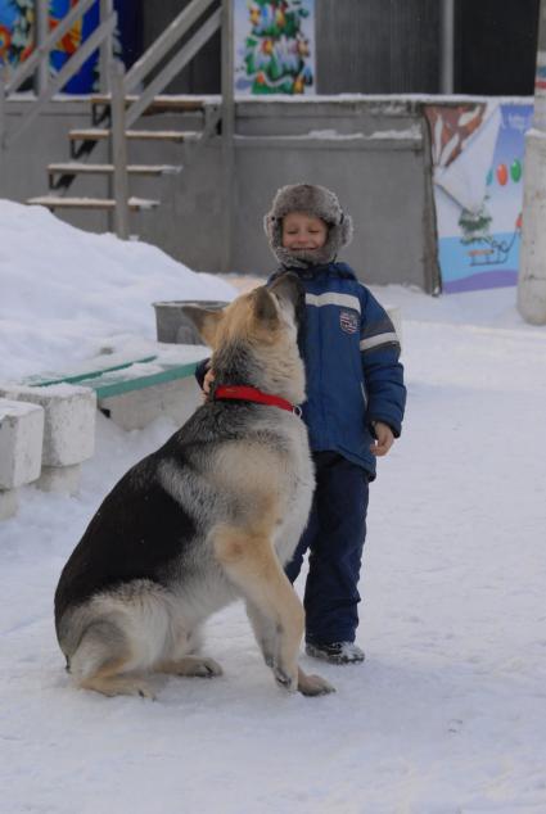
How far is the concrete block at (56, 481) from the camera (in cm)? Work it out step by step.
Edges: (36, 482), (79, 480)
Physical span ≈ 18.4 cm
Apparent span = sqrt((79 - 36)^2 + (482 - 480)^2) = 43 px
Focal length ≈ 2960 px
Distance from the camera = focal length * physical span / apparent span = 2960 * 18.4 / 43 = 1266.6 cm
